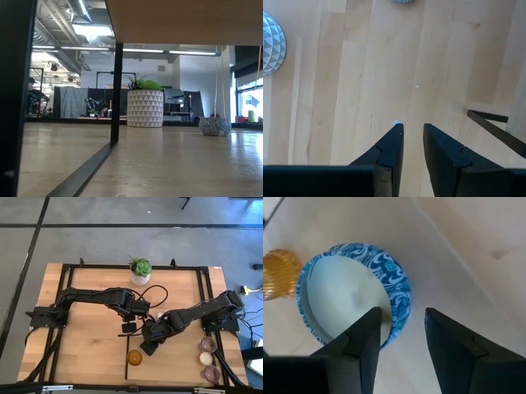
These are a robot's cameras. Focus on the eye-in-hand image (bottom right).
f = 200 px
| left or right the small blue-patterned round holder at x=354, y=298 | left |
